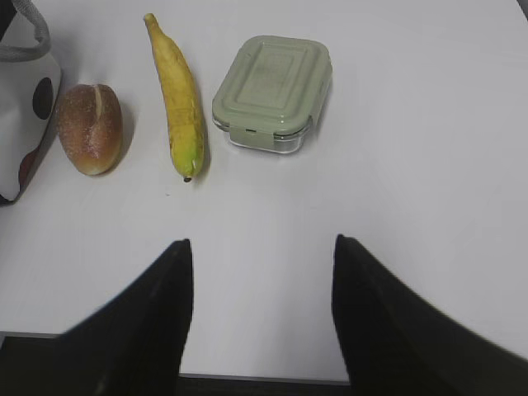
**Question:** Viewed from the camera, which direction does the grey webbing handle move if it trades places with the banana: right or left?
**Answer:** right

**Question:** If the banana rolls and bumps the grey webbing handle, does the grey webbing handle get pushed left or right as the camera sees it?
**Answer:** left

